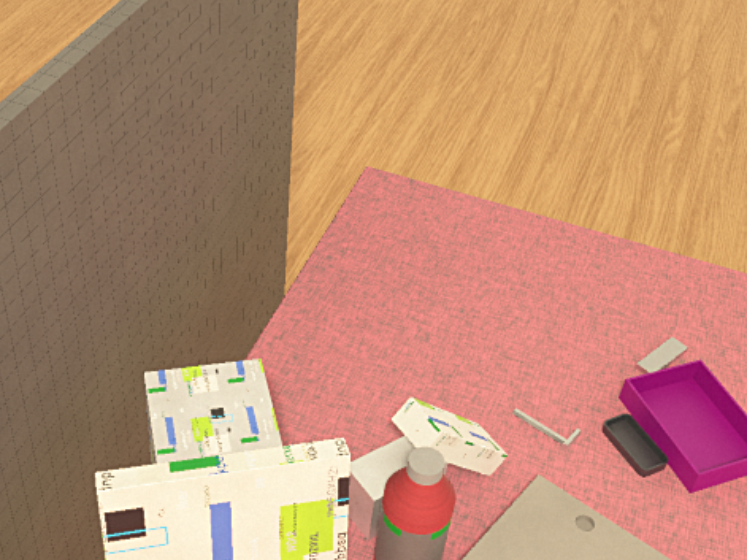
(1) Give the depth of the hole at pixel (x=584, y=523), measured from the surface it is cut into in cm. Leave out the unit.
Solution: 0.7
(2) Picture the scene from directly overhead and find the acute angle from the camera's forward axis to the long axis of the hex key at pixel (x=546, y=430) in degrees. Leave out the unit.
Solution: 56
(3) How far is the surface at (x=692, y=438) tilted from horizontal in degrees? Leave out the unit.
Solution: 0
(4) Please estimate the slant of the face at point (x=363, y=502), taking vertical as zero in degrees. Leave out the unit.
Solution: 1
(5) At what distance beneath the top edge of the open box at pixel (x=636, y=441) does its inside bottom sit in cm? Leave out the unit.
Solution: 0.9
